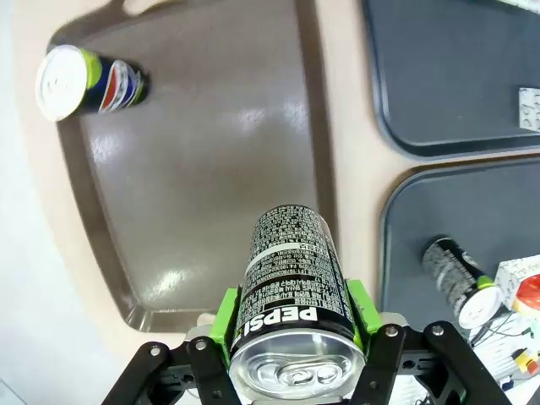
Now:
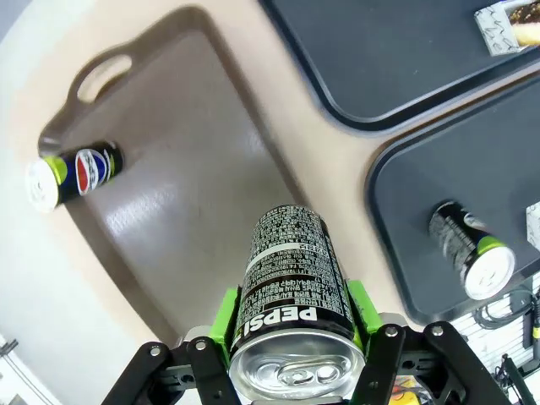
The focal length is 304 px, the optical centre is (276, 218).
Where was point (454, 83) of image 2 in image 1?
[485, 137]
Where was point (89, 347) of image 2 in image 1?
[22, 289]
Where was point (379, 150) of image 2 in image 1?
[409, 172]
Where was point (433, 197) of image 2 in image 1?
[434, 229]
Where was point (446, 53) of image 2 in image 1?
[489, 111]
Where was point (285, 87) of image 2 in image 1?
[349, 83]
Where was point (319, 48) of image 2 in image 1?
[394, 62]
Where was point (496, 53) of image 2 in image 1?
[523, 127]
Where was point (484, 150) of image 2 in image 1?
[487, 201]
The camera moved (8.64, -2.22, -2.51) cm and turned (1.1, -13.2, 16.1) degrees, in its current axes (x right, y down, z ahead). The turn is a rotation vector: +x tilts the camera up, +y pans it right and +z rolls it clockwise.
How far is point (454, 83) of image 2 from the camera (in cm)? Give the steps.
Same point in image 1: (485, 137)
Lens distortion: too large to triangulate
Depth ≈ 26.1 cm
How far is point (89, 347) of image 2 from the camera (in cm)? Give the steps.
Same point in image 1: (22, 289)
Lens distortion: too large to triangulate
Depth ≈ 49.5 cm
